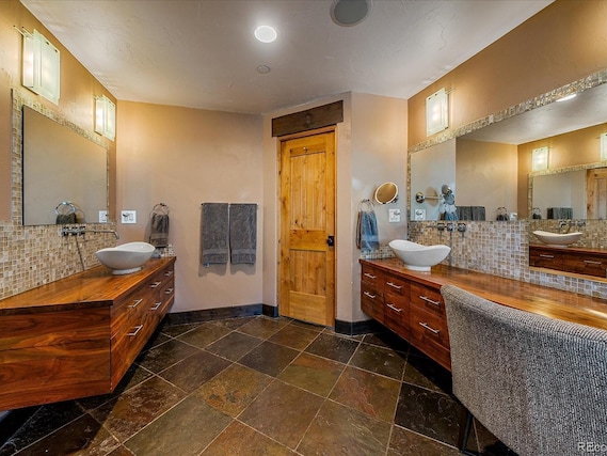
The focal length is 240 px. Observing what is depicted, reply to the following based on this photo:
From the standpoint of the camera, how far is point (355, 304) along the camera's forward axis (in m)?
2.41

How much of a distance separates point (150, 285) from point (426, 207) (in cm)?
254

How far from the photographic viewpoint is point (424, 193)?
7.70 feet

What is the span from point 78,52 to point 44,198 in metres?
1.16

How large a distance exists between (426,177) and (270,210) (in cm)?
169

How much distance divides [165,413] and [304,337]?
1233mm

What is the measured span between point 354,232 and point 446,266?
33.6 inches

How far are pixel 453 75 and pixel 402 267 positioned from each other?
5.52 feet

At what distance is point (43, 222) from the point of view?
154 cm

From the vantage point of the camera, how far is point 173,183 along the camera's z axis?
265 cm

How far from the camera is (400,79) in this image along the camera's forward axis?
217cm

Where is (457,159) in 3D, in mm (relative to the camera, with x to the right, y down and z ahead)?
(1297, -575, 2004)

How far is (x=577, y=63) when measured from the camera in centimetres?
128

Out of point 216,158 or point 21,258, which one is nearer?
point 21,258

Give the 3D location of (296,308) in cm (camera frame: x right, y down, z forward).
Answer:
(-8, 92, 274)

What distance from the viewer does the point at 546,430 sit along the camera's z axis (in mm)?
733

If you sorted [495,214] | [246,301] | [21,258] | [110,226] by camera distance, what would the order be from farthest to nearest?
[246,301], [110,226], [495,214], [21,258]

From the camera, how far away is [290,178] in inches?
109

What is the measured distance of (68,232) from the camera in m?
1.77

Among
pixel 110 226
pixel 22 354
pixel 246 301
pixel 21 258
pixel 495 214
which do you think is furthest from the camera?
pixel 246 301

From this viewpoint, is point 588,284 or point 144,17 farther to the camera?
point 144,17

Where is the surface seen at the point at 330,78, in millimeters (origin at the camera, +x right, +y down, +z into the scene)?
(245, -1345, 2154)
